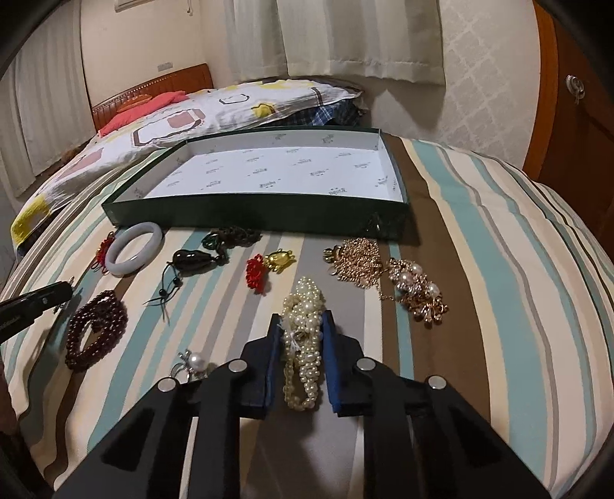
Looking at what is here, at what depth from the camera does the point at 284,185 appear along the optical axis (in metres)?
0.24

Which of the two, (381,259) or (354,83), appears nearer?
(381,259)

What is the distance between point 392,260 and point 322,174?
14.9 cm

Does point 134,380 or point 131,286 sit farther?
point 131,286

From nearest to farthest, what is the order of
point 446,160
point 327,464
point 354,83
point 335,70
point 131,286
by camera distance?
point 327,464 < point 131,286 < point 446,160 < point 335,70 < point 354,83

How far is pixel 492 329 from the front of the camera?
0.11m

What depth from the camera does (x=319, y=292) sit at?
0.13 meters

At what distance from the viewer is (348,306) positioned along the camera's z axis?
0.453 ft

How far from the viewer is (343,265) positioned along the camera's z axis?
0.16 m

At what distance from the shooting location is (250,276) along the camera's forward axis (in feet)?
0.48

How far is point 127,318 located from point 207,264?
3.11 inches

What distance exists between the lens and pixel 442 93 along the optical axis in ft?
1.78

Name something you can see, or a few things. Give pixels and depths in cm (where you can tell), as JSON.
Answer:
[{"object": "pearl strand", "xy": [303, 346]}, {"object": "green tray", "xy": [246, 213], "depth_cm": 18.2}]

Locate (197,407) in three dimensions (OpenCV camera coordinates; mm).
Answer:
(-35, 49, 63)

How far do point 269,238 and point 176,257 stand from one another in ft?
0.25

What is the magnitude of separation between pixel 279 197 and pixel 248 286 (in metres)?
0.07

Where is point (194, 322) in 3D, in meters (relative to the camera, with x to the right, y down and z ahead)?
(-0.067, 0.038, 0.136)

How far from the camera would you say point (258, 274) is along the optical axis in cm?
14.9
